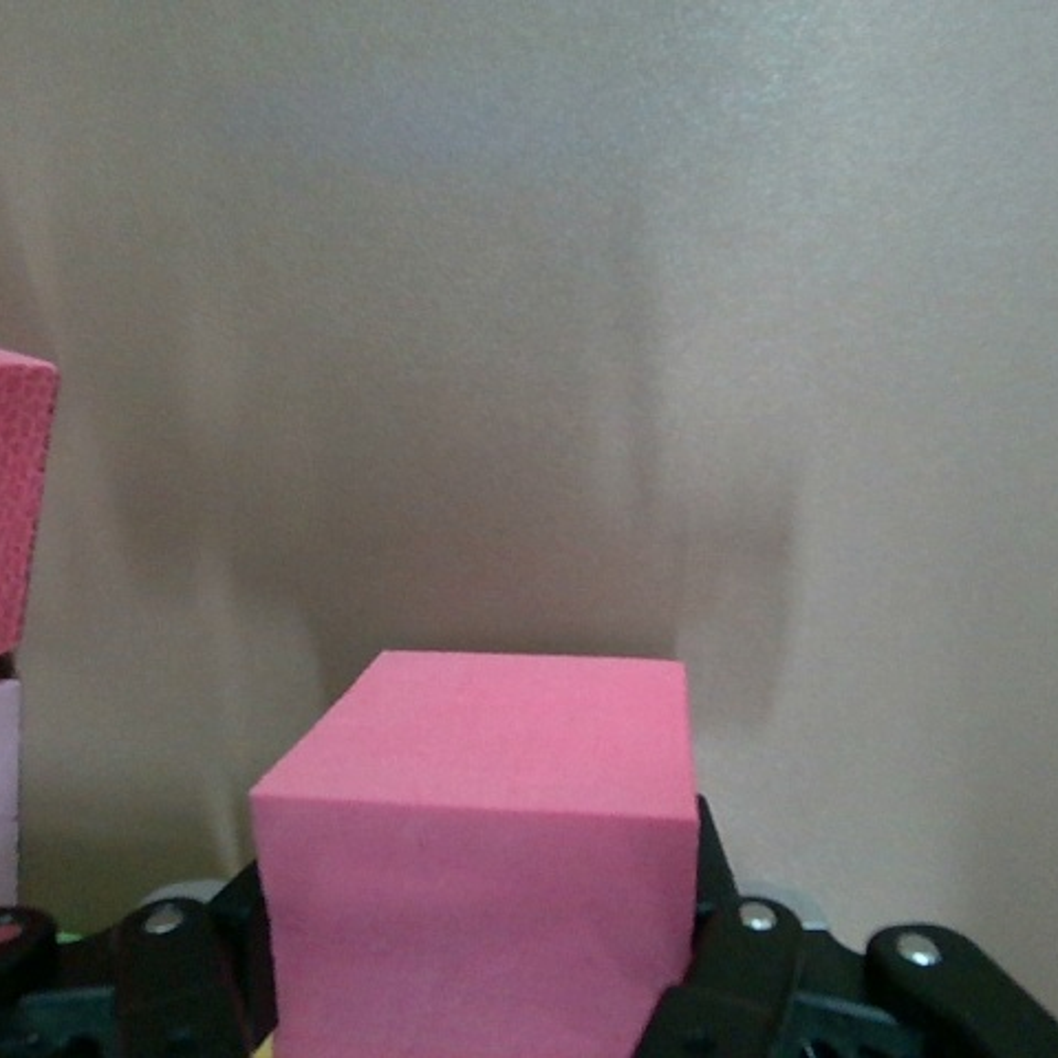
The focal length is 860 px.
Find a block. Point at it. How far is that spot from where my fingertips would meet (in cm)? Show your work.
Where the fingertips would meet: at (508, 861), depth ≈ 16.4 cm
Block: at (479, 827), depth ≈ 11.3 cm
Forward = object depth - fingertip depth = 11.3 - 16.4 = -5.1 cm
Right of the fingertips ≈ -0.1 cm
Down from the fingertips ≈ -2.4 cm
Straight-line distance = sqrt(forward^2 + right^2 + down^2) = sqrt((-5.1)^2 + (-0.1)^2 + (-2.4)^2) = 5.6 cm
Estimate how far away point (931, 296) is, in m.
0.159
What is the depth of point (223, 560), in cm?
17.3
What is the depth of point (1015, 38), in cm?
15.1
